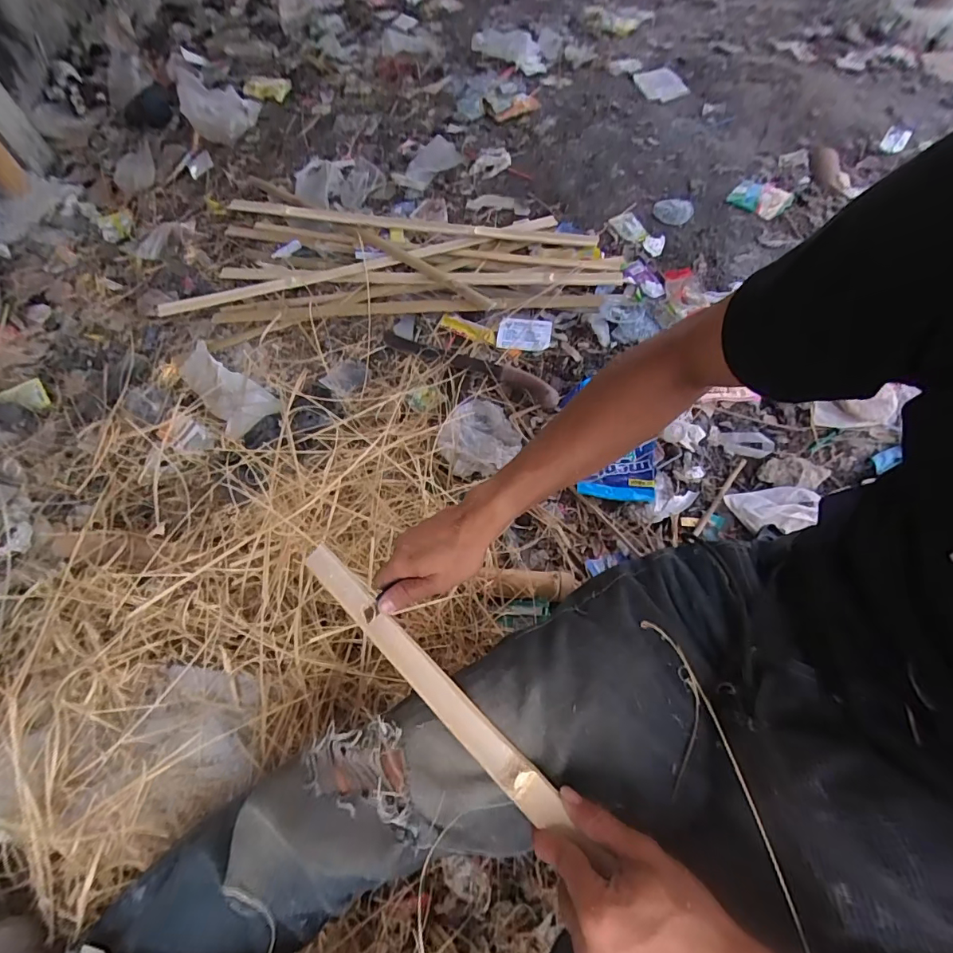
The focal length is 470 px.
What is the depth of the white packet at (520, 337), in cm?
97.3
